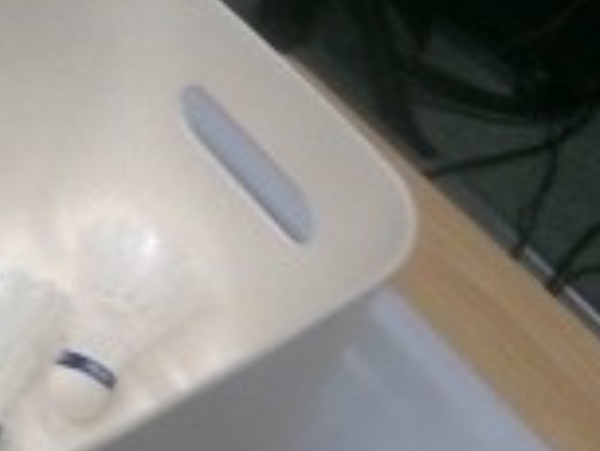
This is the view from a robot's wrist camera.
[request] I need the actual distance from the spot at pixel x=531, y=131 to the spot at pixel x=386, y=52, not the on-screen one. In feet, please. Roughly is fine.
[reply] 1 foot
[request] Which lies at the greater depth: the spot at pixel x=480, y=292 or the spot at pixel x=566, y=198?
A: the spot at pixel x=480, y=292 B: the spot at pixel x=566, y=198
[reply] B: the spot at pixel x=566, y=198
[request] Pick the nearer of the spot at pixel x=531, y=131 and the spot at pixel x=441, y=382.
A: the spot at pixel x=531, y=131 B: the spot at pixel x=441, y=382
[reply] B: the spot at pixel x=441, y=382
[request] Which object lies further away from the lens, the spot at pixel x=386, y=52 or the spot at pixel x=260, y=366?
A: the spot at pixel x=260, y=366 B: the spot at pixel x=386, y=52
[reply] B: the spot at pixel x=386, y=52
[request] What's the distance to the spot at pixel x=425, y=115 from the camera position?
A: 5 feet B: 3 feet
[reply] A: 5 feet
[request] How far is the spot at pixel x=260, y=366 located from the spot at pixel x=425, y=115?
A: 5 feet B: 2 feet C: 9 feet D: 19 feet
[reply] A: 5 feet
